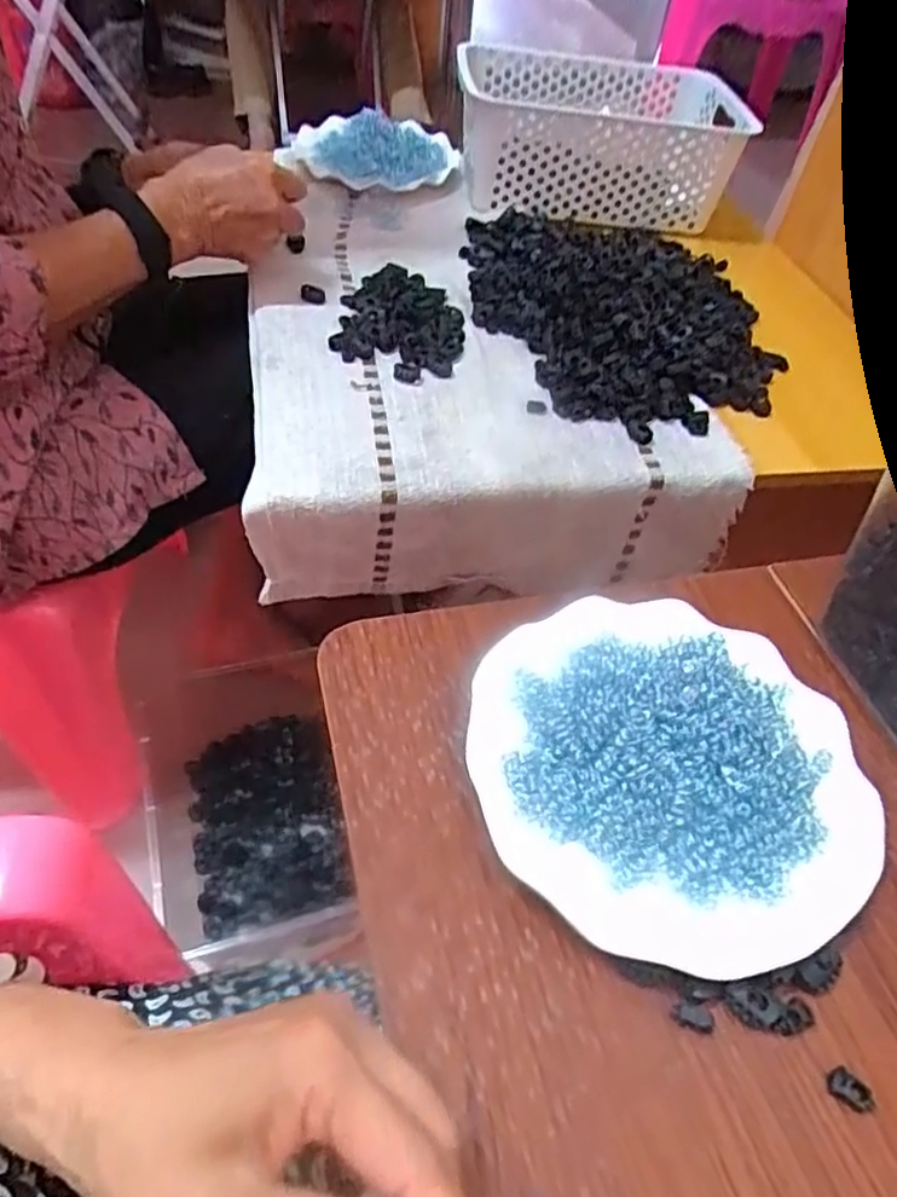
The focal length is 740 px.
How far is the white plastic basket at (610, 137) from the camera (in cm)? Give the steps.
Endpoints: (461, 93), (762, 126)
True size: about 35.9 cm
Size in the image = sqrt((762 - 461)^2 + (126 - 93)^2) = 303 px
Distance = focal length * true size / size in the image = 740 * 35.9 / 303 = 87.7 cm
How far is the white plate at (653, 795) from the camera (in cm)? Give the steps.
Endpoints: (474, 793), (880, 795)
True size: about 19.4 cm
Size in the image = sqrt((880 - 474)^2 + (795 - 793)^2) = 406 px
Distance = focal length * true size / size in the image = 740 * 19.4 / 406 = 35.4 cm
